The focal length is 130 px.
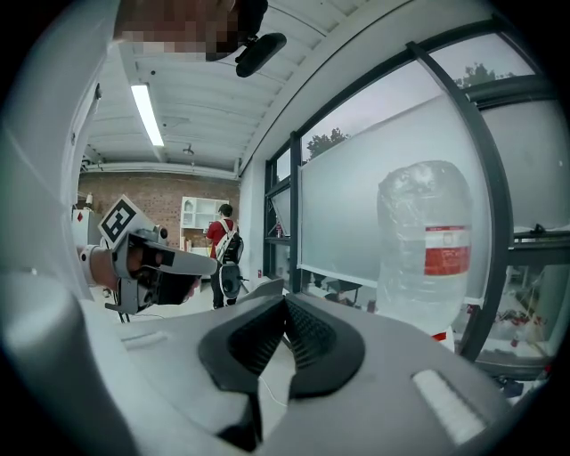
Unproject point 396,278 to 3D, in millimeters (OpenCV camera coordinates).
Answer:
(259, 119, 246)

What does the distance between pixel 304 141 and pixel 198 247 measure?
2756mm

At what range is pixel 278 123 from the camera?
1.521m

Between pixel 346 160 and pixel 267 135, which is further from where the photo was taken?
pixel 267 135

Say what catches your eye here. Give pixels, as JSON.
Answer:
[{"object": "backpack", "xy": [233, 249]}]

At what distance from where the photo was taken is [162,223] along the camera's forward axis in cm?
227.5

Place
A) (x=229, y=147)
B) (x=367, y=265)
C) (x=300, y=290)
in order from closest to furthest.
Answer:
(x=367, y=265) < (x=300, y=290) < (x=229, y=147)

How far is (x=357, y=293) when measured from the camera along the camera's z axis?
40.47 inches

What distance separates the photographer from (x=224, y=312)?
7.2 centimetres

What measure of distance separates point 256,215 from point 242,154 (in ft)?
4.638

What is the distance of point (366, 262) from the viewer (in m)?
0.907

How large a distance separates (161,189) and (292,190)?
2.866 metres

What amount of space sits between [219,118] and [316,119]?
1.413 m

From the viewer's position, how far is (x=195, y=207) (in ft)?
8.117

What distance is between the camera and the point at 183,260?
0.488 feet

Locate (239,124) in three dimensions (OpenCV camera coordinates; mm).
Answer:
(-720, -1618, 1750)

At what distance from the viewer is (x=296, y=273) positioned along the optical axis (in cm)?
158.5

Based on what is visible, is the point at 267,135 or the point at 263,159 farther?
the point at 263,159
